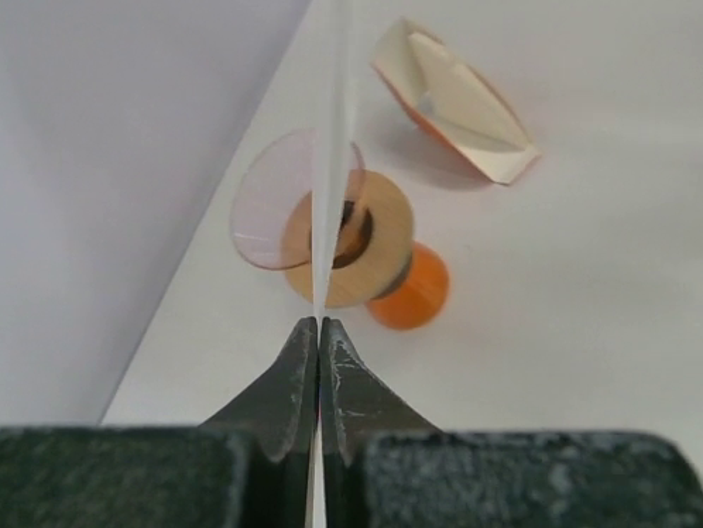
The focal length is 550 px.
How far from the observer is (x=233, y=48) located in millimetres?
749

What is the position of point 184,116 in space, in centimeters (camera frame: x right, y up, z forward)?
(-22.1, 19.4, 71.6)

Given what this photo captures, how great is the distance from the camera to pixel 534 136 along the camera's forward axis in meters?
0.559

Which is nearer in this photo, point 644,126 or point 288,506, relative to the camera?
point 288,506

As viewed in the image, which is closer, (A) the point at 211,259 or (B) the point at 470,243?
(B) the point at 470,243

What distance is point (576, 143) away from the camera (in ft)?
1.756

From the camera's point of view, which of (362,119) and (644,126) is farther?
(362,119)

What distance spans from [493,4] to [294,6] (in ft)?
1.016

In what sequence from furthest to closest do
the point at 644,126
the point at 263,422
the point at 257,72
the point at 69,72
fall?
the point at 257,72 → the point at 69,72 → the point at 644,126 → the point at 263,422

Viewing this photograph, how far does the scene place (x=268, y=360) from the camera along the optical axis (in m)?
0.615

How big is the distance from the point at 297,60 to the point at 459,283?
1.437 feet

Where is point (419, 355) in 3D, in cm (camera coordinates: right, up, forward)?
(6.5, -8.7, 53.1)

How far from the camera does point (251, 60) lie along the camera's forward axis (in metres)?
0.777

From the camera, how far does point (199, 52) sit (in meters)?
0.710

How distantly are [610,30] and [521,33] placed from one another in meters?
0.091

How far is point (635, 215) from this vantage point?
1.587 feet

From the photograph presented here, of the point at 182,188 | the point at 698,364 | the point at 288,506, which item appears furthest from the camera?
the point at 182,188

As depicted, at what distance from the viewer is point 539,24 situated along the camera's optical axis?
60.6 cm

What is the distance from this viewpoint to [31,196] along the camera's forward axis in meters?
0.593

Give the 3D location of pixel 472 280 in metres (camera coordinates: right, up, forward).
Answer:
(0.115, -0.016, 0.534)

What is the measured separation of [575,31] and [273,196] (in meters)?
0.376

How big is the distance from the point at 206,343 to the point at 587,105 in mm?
496

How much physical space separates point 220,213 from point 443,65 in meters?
0.366
